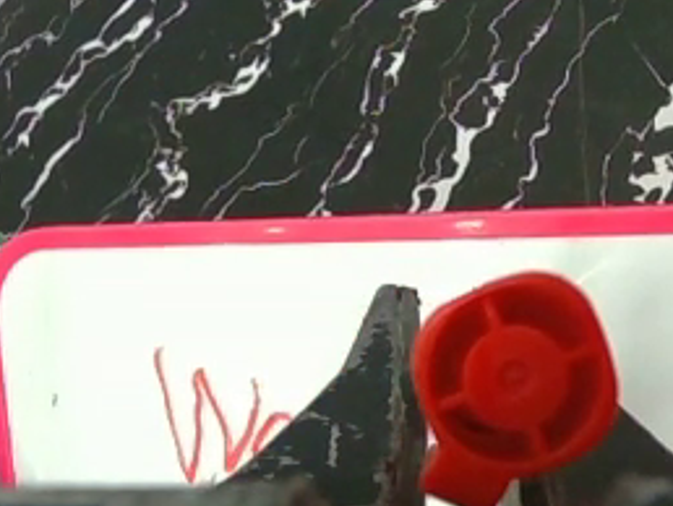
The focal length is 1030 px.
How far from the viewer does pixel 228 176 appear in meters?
0.54

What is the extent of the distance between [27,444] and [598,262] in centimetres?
16.9

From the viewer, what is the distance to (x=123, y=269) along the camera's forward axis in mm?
275

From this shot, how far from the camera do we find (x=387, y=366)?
0.11 m

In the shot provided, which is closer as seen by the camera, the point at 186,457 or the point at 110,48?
the point at 186,457

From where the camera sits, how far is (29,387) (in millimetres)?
291

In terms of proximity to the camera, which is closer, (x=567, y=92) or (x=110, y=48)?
(x=567, y=92)

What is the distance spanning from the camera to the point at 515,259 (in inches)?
8.65

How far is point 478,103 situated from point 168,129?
0.608 feet

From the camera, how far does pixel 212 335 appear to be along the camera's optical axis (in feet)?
0.87

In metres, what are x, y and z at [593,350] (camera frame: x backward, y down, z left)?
(-0.078, 0.008, -0.020)

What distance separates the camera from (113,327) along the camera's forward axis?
0.28m

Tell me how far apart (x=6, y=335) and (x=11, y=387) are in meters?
0.01

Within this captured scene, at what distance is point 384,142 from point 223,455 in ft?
0.87

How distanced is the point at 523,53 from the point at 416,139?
67 mm

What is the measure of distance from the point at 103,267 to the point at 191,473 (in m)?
0.06

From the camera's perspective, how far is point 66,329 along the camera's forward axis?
0.28 meters

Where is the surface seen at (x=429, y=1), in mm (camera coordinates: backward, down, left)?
(-536, -134, -49)

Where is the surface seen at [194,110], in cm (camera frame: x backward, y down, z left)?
(-57.7, -7.9, 7.7)

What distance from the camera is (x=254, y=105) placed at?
1.828 feet

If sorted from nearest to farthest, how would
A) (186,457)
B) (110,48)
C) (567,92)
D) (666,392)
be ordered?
(666,392) < (186,457) < (567,92) < (110,48)

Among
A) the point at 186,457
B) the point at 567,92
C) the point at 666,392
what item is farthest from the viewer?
the point at 567,92
